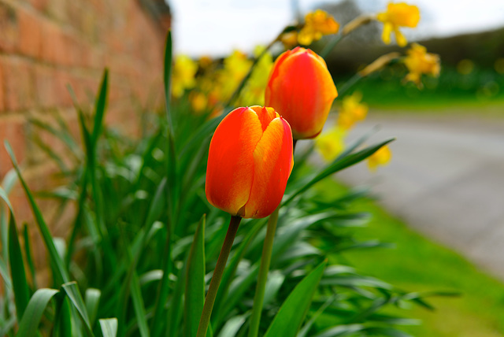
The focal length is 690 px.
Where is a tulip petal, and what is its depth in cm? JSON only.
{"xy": [232, 161], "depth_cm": 36.4}
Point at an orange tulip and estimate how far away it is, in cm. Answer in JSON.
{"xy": [249, 162], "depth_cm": 36.4}
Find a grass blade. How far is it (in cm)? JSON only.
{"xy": [41, 224], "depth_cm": 46.9}
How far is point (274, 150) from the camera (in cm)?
36.5
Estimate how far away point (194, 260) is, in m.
0.403
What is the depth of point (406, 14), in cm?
58.7
